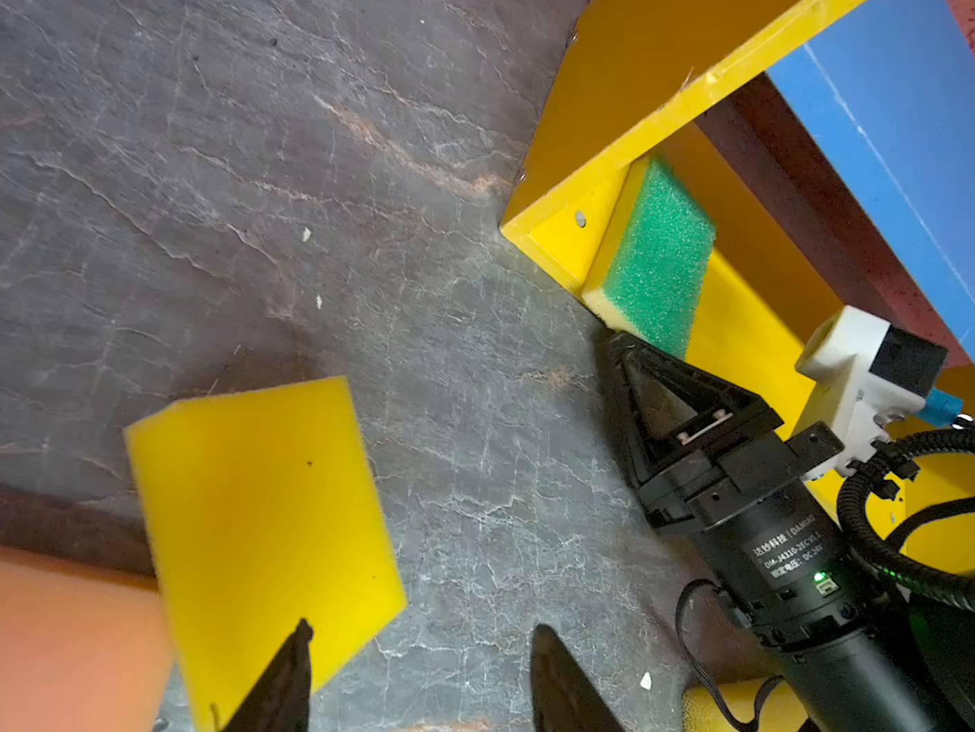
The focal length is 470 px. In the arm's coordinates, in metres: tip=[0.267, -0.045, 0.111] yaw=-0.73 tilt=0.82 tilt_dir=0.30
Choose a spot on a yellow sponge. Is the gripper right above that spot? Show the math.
Yellow sponge: at (271, 547)
Spot straight below the gripper: (321, 601)
Offset right in the picture ≈ -0.017 m
Offset up in the picture ≈ 0.017 m
Picture right, in the arm's axes = (cos(yaw), sin(yaw)) = (cos(-0.73), sin(-0.73)) = (0.745, -0.667)
Picture up, in the arm's axes = (-sin(yaw), cos(yaw)) = (0.667, 0.745)
Move = offset right * picture right + offset up * picture up = -0.017 * (0.745, -0.667) + 0.017 * (0.667, 0.745) = (-0.001, 0.024) m
Target = tip + move = (0.267, -0.045) + (-0.001, 0.024) = (0.266, -0.021) m
Distance to move = sqrt((-0.001)^2 + 0.024^2) = 0.024 m
Lined up (within 0.02 m)? 0.024 >= 0.02, so no
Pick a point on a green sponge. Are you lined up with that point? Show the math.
Green sponge: at (644, 279)
Spot straight below the gripper: (321, 601)
Offset right in the picture ≈ 0.191 m
Offset up in the picture ≈ 0.145 m
Picture right, in the arm's axes = (cos(yaw), sin(yaw)) = (cos(-0.73), sin(-0.73)) = (0.745, -0.667)
Picture up, in the arm's axes = (-sin(yaw), cos(yaw)) = (0.667, 0.745)
Move = offset right * picture right + offset up * picture up = 0.191 * (0.745, -0.667) + 0.145 * (0.667, 0.745) = (0.239, -0.019) m
Target = tip + move = (0.267, -0.045) + (0.239, -0.019) = (0.506, -0.064) m
Distance to move = sqrt(0.239^2 + (-0.019)^2) = 0.240 m
Lined up (within 0.02 m)? 0.240 >= 0.02, so no
